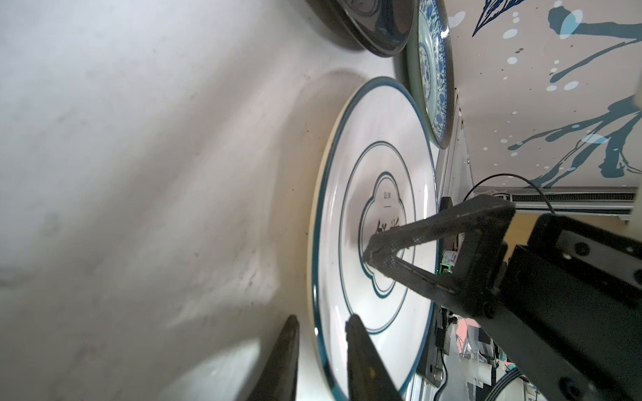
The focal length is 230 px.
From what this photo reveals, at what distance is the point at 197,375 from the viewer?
0.231 feet

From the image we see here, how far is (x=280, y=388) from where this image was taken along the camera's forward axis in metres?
0.063

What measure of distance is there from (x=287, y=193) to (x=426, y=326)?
19.0 cm

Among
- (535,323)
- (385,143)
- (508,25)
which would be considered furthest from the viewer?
(508,25)

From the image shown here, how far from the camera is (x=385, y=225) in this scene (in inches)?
6.33

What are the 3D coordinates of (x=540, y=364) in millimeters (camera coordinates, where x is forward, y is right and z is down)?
(104, 96, 67)

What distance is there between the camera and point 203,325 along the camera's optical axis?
0.071 m

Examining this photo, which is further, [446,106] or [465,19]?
[465,19]

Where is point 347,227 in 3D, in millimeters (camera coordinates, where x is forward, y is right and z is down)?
(126, 14, 13)

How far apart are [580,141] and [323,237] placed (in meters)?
0.550

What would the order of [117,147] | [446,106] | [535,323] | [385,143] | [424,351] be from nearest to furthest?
[117,147], [535,323], [385,143], [424,351], [446,106]

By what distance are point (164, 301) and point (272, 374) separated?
3.5cm

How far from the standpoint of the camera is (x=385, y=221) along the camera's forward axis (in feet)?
0.527

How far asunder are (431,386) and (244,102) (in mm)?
316

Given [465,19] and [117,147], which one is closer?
[117,147]

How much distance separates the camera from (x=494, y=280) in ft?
0.445

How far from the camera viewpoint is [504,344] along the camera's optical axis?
0.395 ft

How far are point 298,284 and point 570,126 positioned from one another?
53.8 centimetres

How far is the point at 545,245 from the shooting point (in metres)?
0.120

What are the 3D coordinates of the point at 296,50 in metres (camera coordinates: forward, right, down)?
(0.096, -0.010, -0.059)

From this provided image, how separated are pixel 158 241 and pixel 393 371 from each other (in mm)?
160

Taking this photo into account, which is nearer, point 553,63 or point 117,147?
point 117,147

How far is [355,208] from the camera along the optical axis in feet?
0.431
